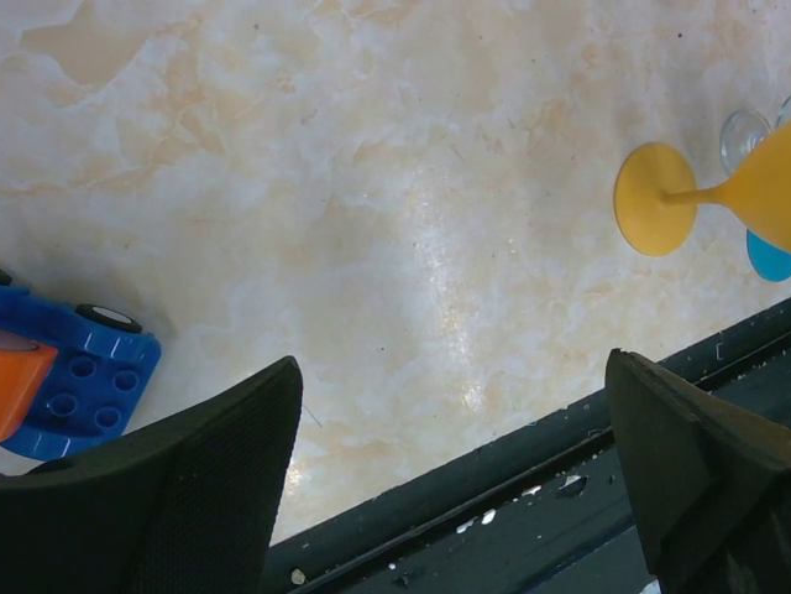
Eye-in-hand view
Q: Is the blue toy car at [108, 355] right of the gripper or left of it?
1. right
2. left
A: 2
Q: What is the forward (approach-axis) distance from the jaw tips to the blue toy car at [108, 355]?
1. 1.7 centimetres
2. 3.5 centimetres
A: 2
